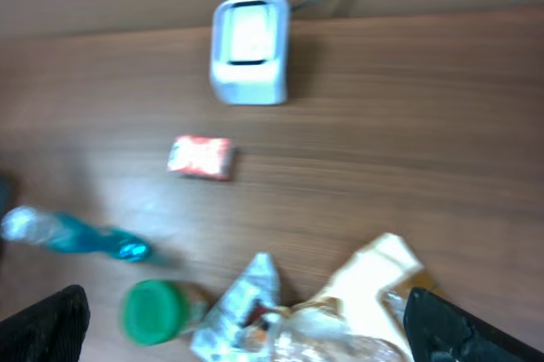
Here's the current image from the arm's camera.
- tool tip to the green jar along axis: 0.18 metres
- the small cube left/right of gripper: left
- offset from gripper axis to the green jar: 0.09 metres left, then 0.18 metres down
- fingers to the small cube forward along the approach axis: 0.35 metres
- fingertip-to-blue bottle distance: 0.30 metres
